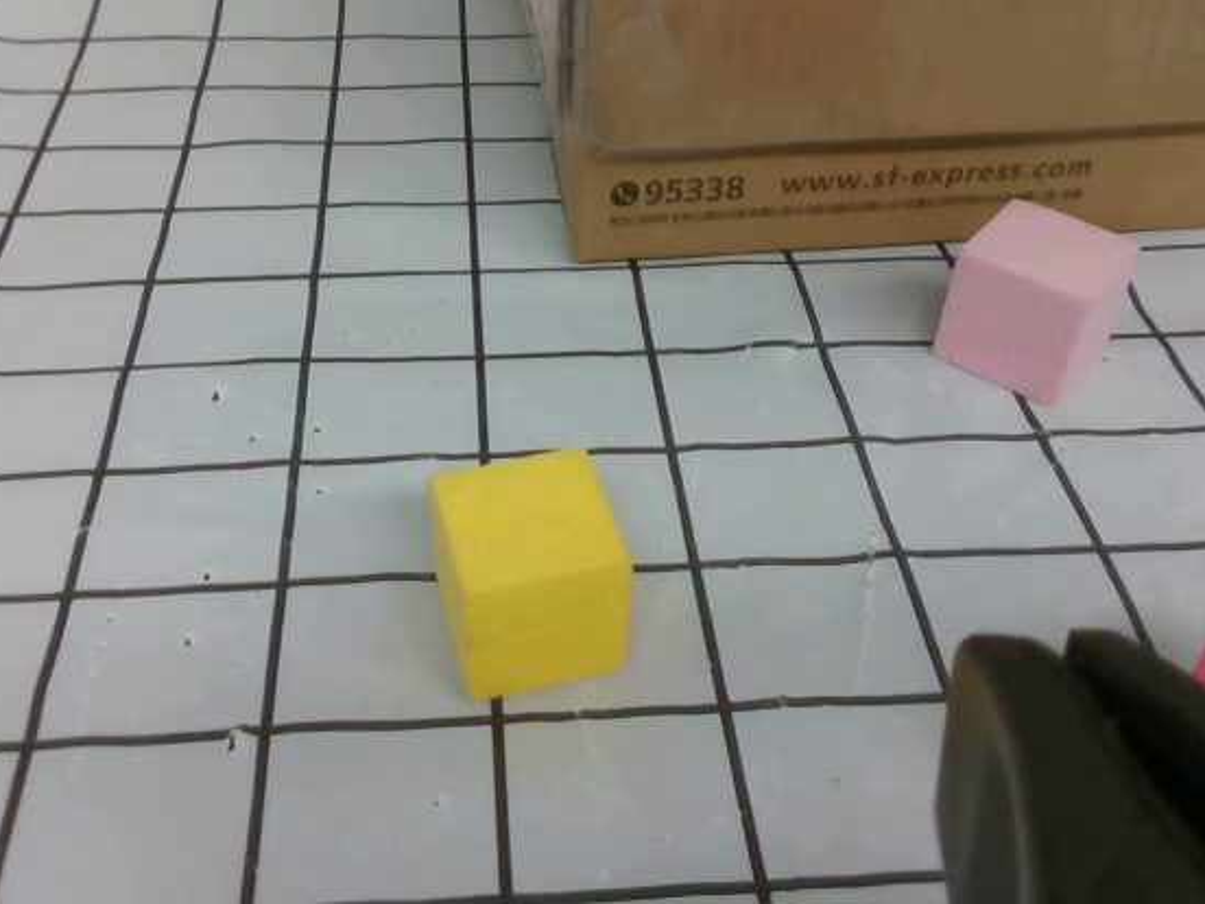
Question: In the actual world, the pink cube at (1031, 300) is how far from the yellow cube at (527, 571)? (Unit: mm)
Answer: ~165 millimetres

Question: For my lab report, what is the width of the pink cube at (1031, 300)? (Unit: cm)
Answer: It measures about 4.7 centimetres.

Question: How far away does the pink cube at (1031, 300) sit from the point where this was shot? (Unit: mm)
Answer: 342 millimetres, roughly.

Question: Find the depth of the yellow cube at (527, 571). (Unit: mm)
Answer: 258 millimetres, roughly.

